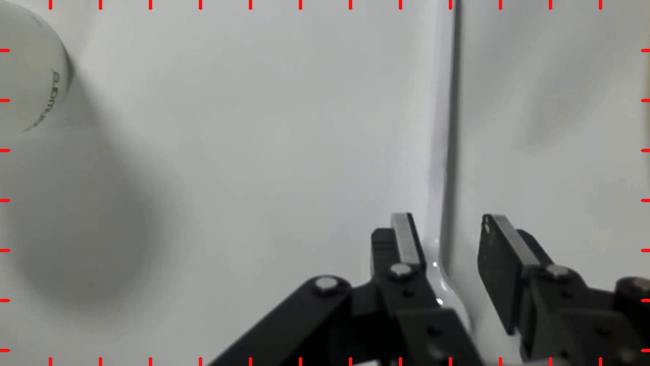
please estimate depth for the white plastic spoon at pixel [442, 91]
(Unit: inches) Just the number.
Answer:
7.5
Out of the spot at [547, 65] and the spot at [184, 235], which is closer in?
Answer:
spot at [547, 65]
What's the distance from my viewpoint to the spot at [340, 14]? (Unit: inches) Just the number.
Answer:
7.6
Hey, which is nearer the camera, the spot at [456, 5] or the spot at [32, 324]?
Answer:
spot at [456, 5]
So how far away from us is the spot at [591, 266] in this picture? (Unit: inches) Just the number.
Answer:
7.5
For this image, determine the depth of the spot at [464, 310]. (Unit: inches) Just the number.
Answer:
7.9
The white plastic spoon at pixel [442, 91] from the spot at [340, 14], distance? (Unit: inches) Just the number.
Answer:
1.9
